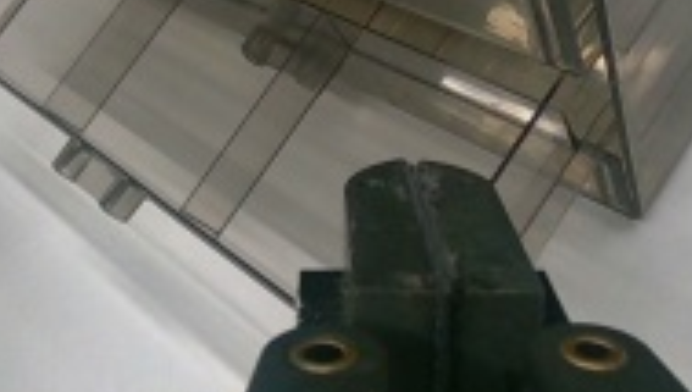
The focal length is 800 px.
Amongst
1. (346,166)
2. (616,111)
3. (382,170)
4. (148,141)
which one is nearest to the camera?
(382,170)

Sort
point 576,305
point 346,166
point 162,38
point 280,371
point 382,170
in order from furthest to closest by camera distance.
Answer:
point 162,38, point 346,166, point 576,305, point 382,170, point 280,371

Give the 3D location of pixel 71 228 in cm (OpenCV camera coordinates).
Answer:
(-9.8, 1.2, 28.4)

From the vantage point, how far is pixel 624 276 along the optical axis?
19.9cm

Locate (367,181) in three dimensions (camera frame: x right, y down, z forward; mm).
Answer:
(3, -2, 111)

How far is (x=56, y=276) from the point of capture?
10.83 inches

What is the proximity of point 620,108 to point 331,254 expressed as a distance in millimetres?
104

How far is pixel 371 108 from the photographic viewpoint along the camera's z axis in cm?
25.3

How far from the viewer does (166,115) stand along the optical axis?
0.290 meters

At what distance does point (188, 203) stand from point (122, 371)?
58 mm

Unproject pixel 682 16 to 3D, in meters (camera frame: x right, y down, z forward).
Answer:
(0.069, -0.037, 0.161)

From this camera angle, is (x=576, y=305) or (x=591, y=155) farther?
(x=576, y=305)

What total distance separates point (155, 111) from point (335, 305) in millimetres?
219

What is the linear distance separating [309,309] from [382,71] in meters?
0.175

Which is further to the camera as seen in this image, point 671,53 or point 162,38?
point 162,38

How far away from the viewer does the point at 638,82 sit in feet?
0.518

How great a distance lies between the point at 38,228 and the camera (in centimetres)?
29.0

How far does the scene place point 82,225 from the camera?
282mm

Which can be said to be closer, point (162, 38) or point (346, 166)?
point (346, 166)

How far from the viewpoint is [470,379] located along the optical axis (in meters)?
0.079

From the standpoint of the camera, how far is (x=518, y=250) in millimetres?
86

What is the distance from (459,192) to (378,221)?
1.7cm
